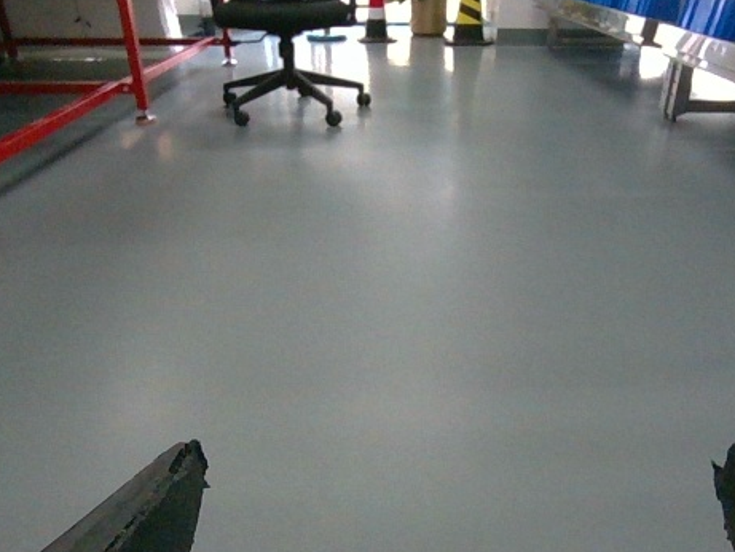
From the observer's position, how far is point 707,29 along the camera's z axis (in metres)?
2.112

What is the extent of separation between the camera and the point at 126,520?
80 millimetres

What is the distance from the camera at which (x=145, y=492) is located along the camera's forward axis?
8.6 cm

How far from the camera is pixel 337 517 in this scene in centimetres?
82.9

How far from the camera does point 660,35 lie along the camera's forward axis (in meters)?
2.412

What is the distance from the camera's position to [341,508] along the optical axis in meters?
0.843
